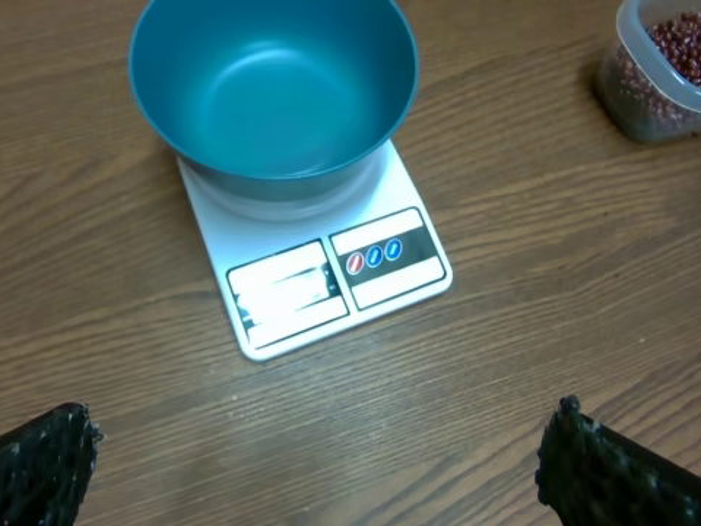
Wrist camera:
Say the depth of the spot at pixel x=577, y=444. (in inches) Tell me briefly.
The spot at pixel x=577, y=444 lies at roughly 3.4 inches from the camera.
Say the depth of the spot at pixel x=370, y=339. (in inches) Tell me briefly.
The spot at pixel x=370, y=339 lies at roughly 12.8 inches from the camera.
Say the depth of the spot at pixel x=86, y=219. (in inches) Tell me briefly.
The spot at pixel x=86, y=219 lies at roughly 13.0 inches from the camera.
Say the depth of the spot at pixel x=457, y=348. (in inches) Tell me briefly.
The spot at pixel x=457, y=348 lies at roughly 13.0 inches from the camera.
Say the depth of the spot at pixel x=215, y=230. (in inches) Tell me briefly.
The spot at pixel x=215, y=230 lies at roughly 12.4 inches from the camera.
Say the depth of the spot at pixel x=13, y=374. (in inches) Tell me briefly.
The spot at pixel x=13, y=374 lies at roughly 11.4 inches from the camera.
